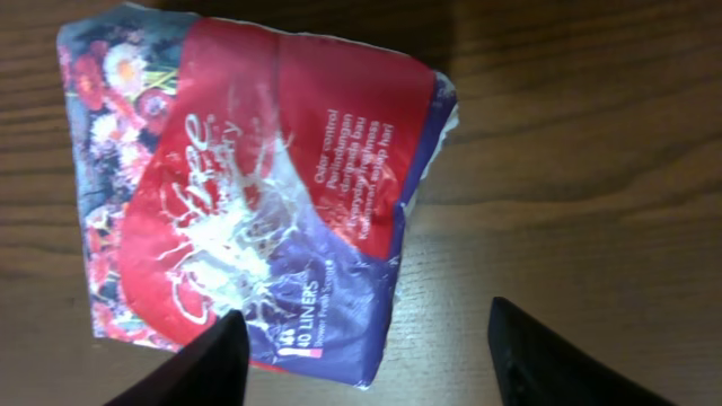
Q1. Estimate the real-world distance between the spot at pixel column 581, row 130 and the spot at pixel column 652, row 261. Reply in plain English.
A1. Best guess: 7.8 cm.

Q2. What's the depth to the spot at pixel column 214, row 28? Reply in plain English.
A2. It's about 11.0 cm away.

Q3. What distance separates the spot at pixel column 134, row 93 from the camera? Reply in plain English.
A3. I'd estimate 11.5 cm.

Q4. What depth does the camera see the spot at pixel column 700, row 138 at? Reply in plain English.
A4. I'd say 15.3 cm.

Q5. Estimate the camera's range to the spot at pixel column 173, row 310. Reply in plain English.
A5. About 13.7 cm.

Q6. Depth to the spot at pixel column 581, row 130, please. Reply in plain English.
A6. I'd say 15.6 cm.

